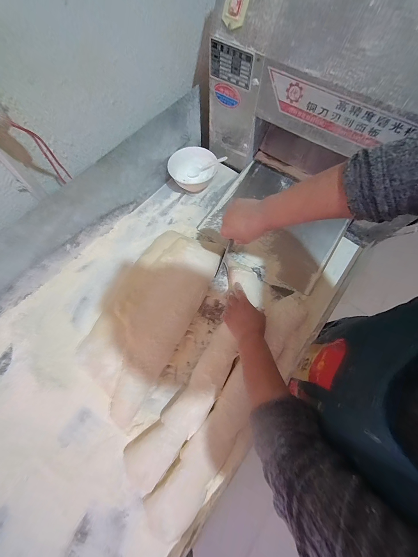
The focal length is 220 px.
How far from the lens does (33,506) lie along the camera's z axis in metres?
0.432

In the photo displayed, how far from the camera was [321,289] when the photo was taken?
1.958 feet

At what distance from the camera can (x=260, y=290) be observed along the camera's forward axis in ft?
1.902

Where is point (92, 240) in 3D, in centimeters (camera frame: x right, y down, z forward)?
(-31.9, -10.3, 60.5)

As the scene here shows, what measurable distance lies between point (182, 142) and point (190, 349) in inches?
23.48

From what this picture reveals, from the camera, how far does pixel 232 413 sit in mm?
450

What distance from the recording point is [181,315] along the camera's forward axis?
1.641 ft

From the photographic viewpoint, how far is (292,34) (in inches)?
16.19

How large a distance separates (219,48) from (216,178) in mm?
298

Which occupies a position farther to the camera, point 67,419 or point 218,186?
point 218,186

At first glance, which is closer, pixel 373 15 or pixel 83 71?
pixel 373 15

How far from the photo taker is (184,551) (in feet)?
1.289

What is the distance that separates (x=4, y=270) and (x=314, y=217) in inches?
23.68

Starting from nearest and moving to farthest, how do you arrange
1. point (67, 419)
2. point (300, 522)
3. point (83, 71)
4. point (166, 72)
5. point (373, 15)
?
point (300, 522), point (373, 15), point (83, 71), point (67, 419), point (166, 72)

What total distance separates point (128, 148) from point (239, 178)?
345 millimetres

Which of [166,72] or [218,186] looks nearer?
[166,72]

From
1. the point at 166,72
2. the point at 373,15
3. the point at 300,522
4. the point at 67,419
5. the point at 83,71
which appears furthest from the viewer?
the point at 166,72

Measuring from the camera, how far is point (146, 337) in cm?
47.4

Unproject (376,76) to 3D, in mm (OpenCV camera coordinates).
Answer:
(298, -359, 391)

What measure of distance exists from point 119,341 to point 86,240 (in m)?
0.297

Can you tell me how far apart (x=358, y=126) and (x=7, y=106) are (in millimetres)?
650

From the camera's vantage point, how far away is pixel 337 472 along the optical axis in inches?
8.45

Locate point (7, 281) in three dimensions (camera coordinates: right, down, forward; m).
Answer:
(-0.442, 0.007, 0.483)
